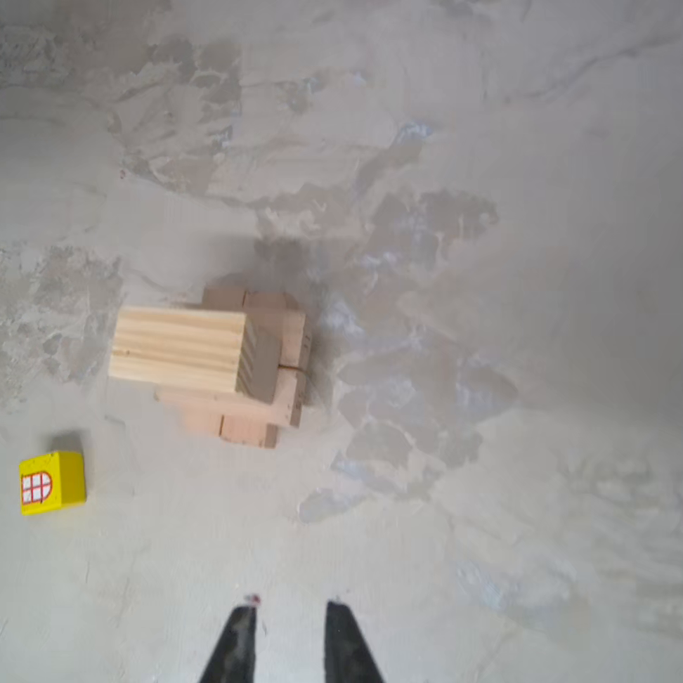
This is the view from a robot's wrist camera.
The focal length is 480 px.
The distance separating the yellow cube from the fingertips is 21.5 cm.
